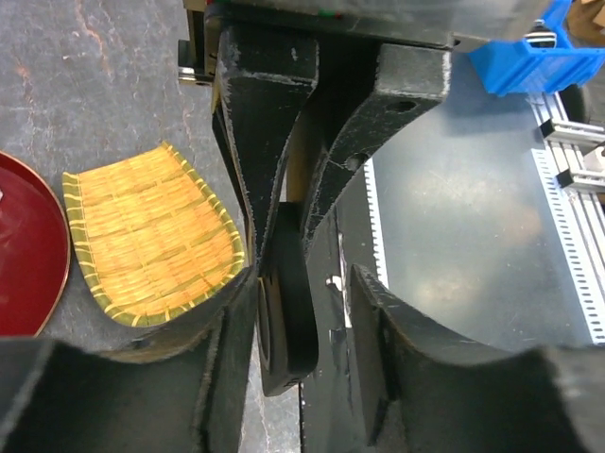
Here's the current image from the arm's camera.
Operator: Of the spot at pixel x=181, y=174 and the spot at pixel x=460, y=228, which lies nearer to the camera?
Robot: the spot at pixel x=181, y=174
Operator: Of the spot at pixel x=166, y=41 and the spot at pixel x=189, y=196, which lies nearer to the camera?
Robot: the spot at pixel x=189, y=196
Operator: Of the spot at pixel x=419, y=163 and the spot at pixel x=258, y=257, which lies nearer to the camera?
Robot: the spot at pixel x=258, y=257
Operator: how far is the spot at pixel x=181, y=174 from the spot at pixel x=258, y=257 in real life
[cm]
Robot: about 34.2 cm
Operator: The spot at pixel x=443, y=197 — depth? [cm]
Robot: about 59.4 cm
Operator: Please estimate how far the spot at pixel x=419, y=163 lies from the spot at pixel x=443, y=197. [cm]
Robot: about 6.9 cm
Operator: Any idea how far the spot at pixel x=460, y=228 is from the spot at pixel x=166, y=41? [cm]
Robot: about 54.6 cm
